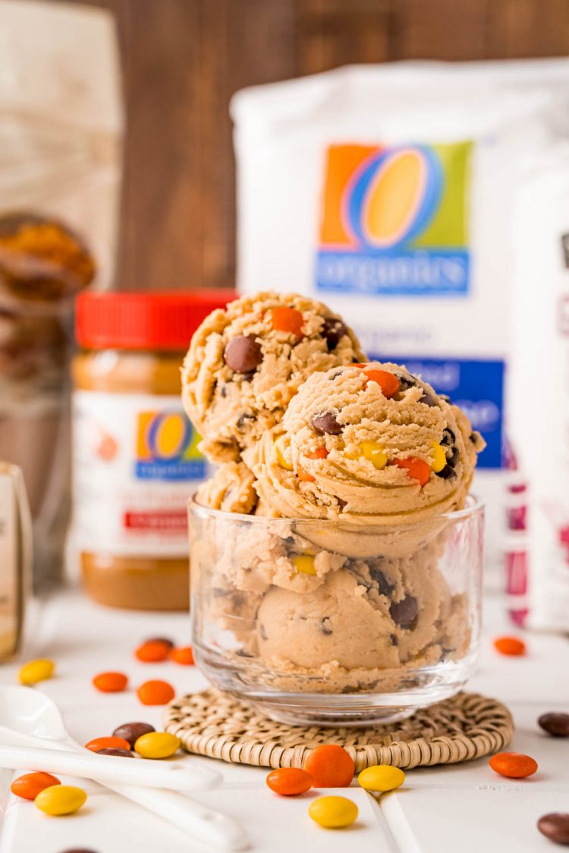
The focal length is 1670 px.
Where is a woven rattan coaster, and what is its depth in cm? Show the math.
Pixel: (364, 745)
Opposite edges: (167, 730), (513, 732)
Size in the image = sqrt((513 - 167)**2 + (732 - 730)**2) = 346 px
Actual size ~ 10.1 cm
Depth = focal length * actual size / size in the image = 1670 * 10.1 / 346 = 48.7 cm
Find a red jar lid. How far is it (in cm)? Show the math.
Pixel: (145, 318)
Opposite edges: (75, 326), (235, 297)
Size in the image = sqrt((235 - 75)**2 + (326 - 297)**2) = 163 px
Actual size ~ 6.3 cm
Depth = focal length * actual size / size in the image = 1670 * 6.3 / 163 = 64.5 cm
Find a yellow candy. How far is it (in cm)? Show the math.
Pixel: (61, 799)
Opposite edges: (34, 802), (86, 797)
Size in the image = sqrt((86 - 34)**2 + (802 - 797)**2) = 52 px
Actual size ~ 1.4 cm
Depth = focal length * actual size / size in the image = 1670 * 1.4 / 52 = 45.0 cm
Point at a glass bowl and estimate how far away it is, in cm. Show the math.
Pixel: (337, 613)
Opposite edges: (191, 606), (478, 616)
Size in the image = sqrt((478 - 191)**2 + (616 - 606)**2) = 287 px
Actual size ~ 8.2 cm
Depth = focal length * actual size / size in the image = 1670 * 8.2 / 287 = 47.7 cm
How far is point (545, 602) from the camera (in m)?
0.633
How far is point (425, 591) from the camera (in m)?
0.477
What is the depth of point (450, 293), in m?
0.726
